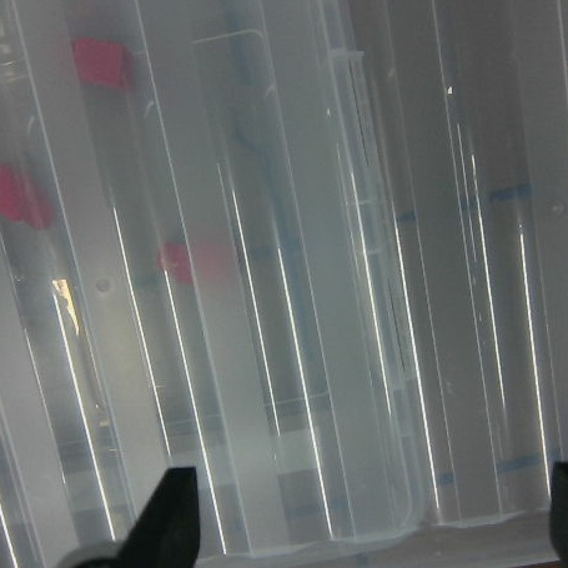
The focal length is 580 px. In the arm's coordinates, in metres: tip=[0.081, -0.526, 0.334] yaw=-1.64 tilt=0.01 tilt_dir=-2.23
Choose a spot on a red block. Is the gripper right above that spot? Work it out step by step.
Red block: pixel (102, 61)
Spot straight below the gripper: (348, 339)
Gap right in the image ≈ -0.130 m
Gap up in the image ≈ 0.157 m
Image right, in the arm's axes = (cos(yaw), sin(yaw)) = (cos(-1.64), sin(-1.64)) = (-0.069, -0.998)
Image up, in the arm's axes = (-sin(yaw), cos(yaw)) = (0.998, -0.069)
Move = gap right * image right + gap up * image up = -0.130 * (-0.069, -0.998) + 0.157 * (0.998, -0.069) = (0.166, 0.119) m
Goal = tip + move = (0.081, -0.526) + (0.166, 0.119) = (0.247, -0.407) m
Length of the move = sqrt(0.166^2 + 0.119^2) = 0.204 m
Lined up (within 0.02 m)? 0.204 >= 0.02, so no
